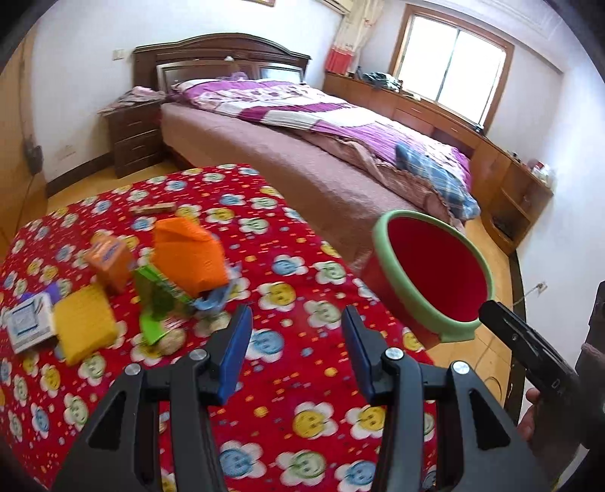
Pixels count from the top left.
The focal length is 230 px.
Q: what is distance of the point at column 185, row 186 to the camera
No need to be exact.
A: 365 mm
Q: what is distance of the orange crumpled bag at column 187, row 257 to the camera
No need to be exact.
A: 202 mm
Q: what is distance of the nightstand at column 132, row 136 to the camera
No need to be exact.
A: 1180 mm
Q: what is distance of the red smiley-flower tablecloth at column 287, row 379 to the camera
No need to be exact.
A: 184 mm
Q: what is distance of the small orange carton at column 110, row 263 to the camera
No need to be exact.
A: 182 mm
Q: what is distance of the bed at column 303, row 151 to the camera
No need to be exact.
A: 844 mm
